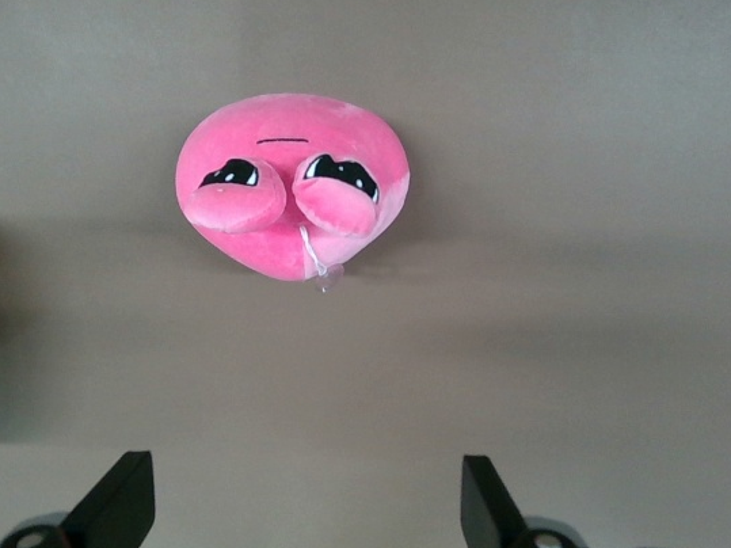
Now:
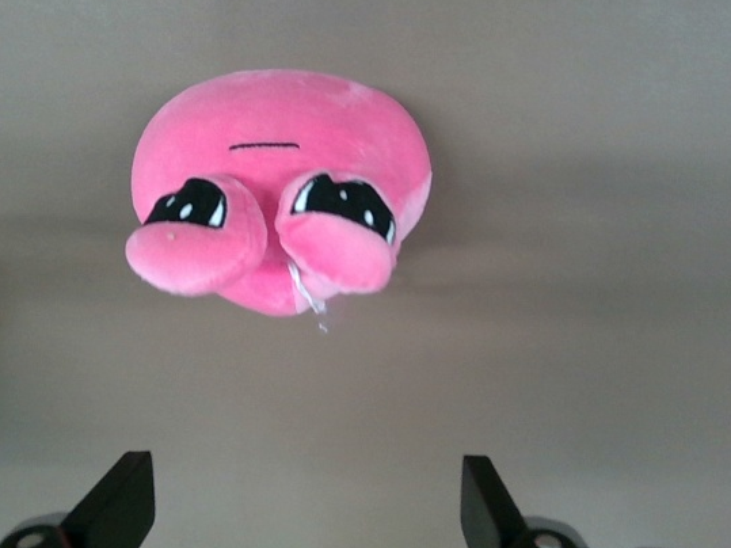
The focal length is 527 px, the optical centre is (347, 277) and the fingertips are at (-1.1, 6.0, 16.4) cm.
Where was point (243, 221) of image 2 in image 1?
[270, 183]
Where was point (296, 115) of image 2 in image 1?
[306, 121]
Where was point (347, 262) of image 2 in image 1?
[344, 211]
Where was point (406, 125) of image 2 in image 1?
[388, 134]
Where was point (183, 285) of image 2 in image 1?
[229, 223]
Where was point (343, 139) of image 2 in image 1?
[341, 138]
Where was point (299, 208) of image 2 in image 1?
[309, 175]
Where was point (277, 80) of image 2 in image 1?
[290, 99]
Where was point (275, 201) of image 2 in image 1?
[291, 176]
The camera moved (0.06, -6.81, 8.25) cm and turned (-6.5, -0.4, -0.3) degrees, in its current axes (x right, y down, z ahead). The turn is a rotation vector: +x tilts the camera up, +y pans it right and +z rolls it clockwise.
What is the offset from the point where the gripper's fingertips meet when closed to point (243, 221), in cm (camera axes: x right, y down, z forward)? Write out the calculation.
Match in image 1: (270, 183)
Lens distortion: small
With the camera's turn undone = (270, 183) rotated by (6.5, 0.4, 0.3) degrees = (272, 119)
Shift in y = 119 − 221 = -102 px
Pixels from centre = 119 − 277 = -158 px
Depth = (focal length × move down − pixels from centre × move ahead) ÷ shift = (527 × (-6.81) − (-158) × 8.25) ÷ (-102) = (-3588.87 − (-1303.5)) ÷ (-102) = -2285.37 ÷ (-102) = 22.4 cm
Right of the camera = (x − centre x) × depth ÷ focal length = (243 − 347) × 22.4 ÷ 527 = -4.4 cm
Down from the camera = (y − centre y) × depth ÷ focal length = (221 − 277) × 22.4 ÷ 527 = -2.4 cm
From the fingertips = (right, down, depth) − fingertips = (-4.4, -2.4, 22.4) − (-1.1, 6.0, 16.4) = (-3.3, -8.4, 6.0) cm
Is that point where the fingertips would close? no
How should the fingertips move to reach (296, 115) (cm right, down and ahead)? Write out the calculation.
Match in image 1: (306, 121)
Lens distortion: small
With the camera's turn undone = (306, 121) rotated by (6.5, 0.4, 0.3) degrees = (309, 53)
Shift in y = 53 − 115 = -62 px
Pixels from centre = 53 − 277 = -224 px
Depth = (focal length × move down − pixels from centre × move ahead) ÷ shift = (527 × (-6.81) − (-224) × 8.25) ÷ (-62) = (-3588.87 − (-1848)) ÷ (-62) = -1740.87 ÷ (-62) = 28.1 cm
Right of the camera = (x − centre x) × depth ÷ focal length = (296 − 347) × 28.1 ÷ 527 = -2.7 cm
Down from the camera = (y − centre y) × depth ÷ focal length = (115 − 277) × 28.1 ÷ 527 = -8.6 cm
From the fingertips = (right, down, depth) − fingertips = (-2.7, -8.6, 28.1) − (-1.1, 6.0, 16.4) = (-1.6, -14.6, 11.7) cm
Is that point where the fingertips would close? no
